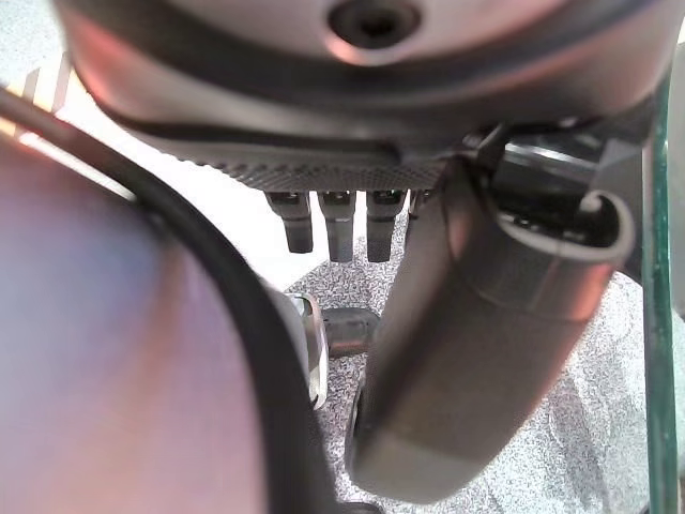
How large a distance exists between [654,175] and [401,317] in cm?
21.1

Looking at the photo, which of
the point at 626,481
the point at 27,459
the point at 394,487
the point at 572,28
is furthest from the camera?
the point at 626,481

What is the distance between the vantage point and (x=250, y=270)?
0.103 meters

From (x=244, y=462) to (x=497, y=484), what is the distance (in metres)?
0.597

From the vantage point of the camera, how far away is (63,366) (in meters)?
0.076

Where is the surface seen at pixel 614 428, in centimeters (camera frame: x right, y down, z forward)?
(44.8, 27.9, 56.7)

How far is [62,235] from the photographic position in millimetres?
92

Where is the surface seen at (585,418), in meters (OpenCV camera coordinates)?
(0.393, 0.257, 0.562)

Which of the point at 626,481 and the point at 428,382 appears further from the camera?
the point at 626,481

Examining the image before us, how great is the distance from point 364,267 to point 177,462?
0.466 m

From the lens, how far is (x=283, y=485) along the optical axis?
74 mm

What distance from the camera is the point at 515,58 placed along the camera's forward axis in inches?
1.89

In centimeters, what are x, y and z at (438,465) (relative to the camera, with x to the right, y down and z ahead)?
(2.0, 4.9, 8.1)

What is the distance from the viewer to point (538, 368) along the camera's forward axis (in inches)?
2.59

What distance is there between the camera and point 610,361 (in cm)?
58.0

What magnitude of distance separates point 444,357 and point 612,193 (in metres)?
0.234

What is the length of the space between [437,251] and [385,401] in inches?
1.59

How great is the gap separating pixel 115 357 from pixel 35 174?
6.9 centimetres

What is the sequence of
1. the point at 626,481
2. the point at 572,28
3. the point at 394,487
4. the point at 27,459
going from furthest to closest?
the point at 626,481 > the point at 394,487 > the point at 27,459 > the point at 572,28

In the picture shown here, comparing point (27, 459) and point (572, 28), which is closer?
point (572, 28)

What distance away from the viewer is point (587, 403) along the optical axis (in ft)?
1.855

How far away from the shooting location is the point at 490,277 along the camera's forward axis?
59 mm
